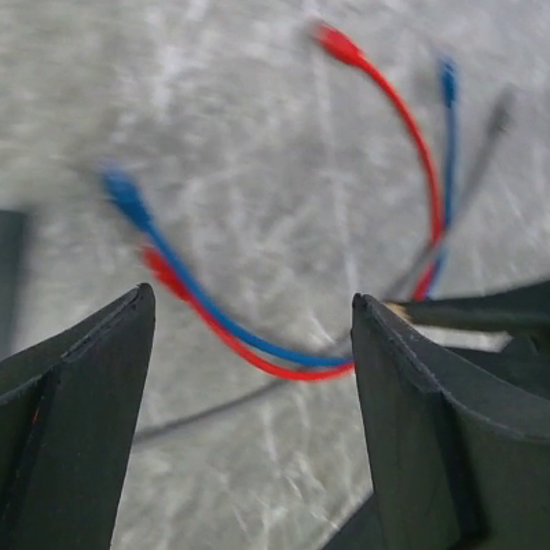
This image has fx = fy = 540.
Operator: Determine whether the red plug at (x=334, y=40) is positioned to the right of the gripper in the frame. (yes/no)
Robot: Yes.
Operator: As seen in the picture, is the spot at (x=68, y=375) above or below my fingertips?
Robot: In the picture, the spot at (x=68, y=375) is below the fingertips.
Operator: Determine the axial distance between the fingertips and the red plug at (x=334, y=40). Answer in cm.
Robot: About 23.5 cm along the axis.
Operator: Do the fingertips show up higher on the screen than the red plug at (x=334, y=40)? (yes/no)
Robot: No.
